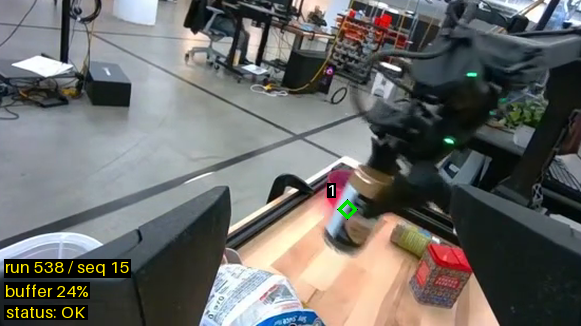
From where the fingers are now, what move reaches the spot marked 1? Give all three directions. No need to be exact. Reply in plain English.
4 centimetres to the right, 18 centimetres down and 28 centimetres forward, gripper frame.
